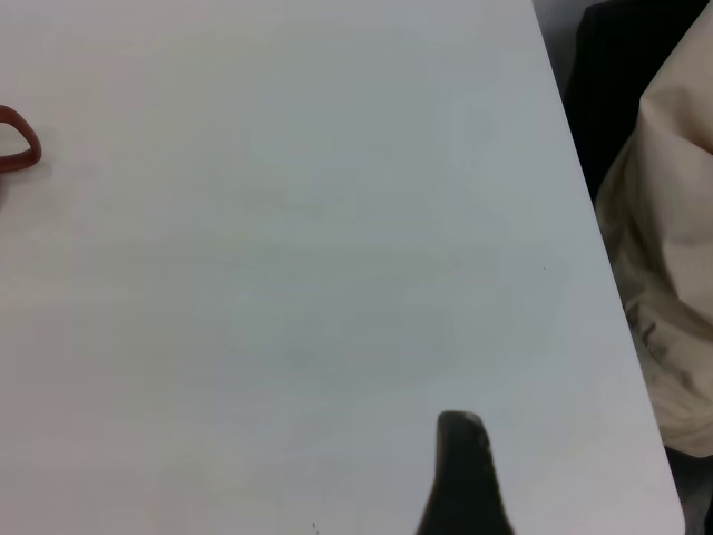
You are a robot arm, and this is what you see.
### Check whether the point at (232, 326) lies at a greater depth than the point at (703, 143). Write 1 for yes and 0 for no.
0

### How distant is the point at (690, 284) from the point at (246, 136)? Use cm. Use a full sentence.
The distance separating the point at (246, 136) and the point at (690, 284) is roughly 43.9 cm.

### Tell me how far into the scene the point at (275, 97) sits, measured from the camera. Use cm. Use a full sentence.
The distance between the lens and the point at (275, 97) is 61.2 cm.

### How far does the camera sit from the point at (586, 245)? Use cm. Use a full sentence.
From the viewpoint of this photo, the point at (586, 245) is 57.6 cm away.

